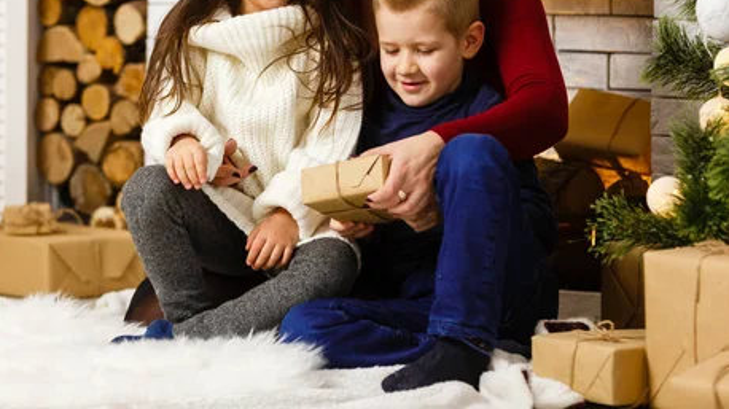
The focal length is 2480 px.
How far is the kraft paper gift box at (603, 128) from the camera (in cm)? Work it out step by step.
Edge pixels: (555, 146), (651, 168)
Physical size ≈ 20.3 cm
Apparent size = √((651 - 555)² + (168 - 146)²) = 98 px
Depth = focal length · physical size / apparent size = 2480 · 20.3 / 98 = 513.7 cm
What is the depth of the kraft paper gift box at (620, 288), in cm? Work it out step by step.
Edge pixels: (631, 248), (631, 328)
Physical size ≈ 14.1 cm
Apparent size = 328 - 248 = 80 px
Depth = focal length · physical size / apparent size = 2480 · 14.1 / 80 = 437.1 cm
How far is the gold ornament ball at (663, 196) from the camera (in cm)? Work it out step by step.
Edge pixels: (663, 175), (663, 216)
Physical size ≈ 6.1 cm
Apparent size = 216 - 175 = 41 px
Depth = focal length · physical size / apparent size = 2480 · 6.1 / 41 = 369.0 cm
